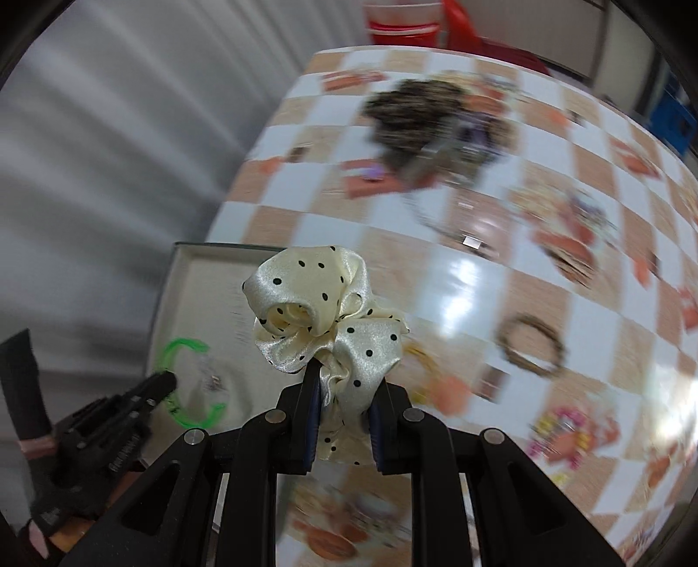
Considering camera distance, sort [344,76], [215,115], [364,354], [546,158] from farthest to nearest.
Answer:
[215,115] → [344,76] → [546,158] → [364,354]

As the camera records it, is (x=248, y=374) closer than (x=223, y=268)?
Yes

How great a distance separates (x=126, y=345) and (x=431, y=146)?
0.658 m

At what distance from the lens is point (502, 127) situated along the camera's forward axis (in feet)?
0.664

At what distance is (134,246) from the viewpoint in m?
0.417

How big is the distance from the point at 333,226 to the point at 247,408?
0.633 feet

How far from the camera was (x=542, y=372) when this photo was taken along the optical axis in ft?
0.542

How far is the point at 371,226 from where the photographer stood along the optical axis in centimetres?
23.6

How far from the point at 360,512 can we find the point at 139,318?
0.545 metres

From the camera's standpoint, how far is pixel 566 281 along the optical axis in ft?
0.562

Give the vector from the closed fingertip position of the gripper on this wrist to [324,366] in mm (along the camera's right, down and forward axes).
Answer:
(-8, -9, -23)

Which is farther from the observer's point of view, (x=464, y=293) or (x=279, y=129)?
(x=279, y=129)

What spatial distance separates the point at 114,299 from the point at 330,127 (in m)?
0.512

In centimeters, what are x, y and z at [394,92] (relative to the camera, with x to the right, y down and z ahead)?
(5.3, -20.6, 20.7)

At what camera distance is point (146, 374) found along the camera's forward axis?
0.864ft

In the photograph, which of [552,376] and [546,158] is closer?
[552,376]

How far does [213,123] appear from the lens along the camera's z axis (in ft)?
1.357

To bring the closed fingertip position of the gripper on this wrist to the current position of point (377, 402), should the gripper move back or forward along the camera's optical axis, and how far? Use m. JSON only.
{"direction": "back", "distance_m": 0.043}

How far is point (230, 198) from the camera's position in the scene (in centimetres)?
30.6

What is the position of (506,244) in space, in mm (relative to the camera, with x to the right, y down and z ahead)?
(141, -46, 195)

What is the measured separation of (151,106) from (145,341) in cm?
48.8

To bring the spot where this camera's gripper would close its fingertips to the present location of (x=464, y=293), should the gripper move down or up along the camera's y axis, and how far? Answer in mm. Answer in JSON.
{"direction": "up", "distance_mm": 40}

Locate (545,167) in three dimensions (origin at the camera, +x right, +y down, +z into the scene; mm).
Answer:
(211, -136, 193)

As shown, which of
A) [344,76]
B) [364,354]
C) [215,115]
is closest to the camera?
[364,354]

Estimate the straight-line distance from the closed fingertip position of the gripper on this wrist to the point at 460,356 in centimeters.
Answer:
11.0

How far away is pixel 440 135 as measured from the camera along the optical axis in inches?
7.84

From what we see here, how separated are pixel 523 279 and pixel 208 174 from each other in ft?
1.939
